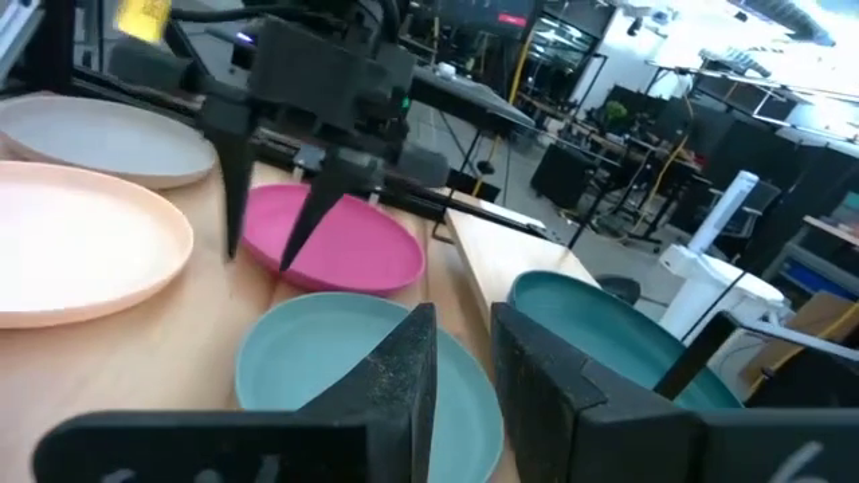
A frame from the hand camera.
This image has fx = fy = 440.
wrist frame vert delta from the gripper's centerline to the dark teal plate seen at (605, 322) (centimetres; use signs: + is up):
-16.4
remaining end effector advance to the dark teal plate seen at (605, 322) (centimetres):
27.0
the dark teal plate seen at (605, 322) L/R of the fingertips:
right
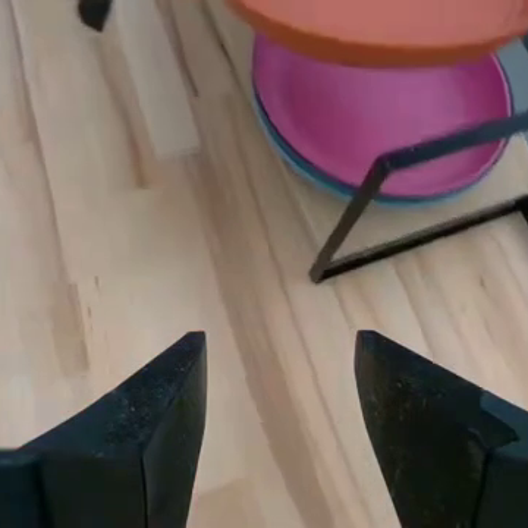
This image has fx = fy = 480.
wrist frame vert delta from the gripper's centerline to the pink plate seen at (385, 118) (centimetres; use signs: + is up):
3.4
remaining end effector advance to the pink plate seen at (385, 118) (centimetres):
27.5
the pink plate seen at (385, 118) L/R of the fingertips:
right
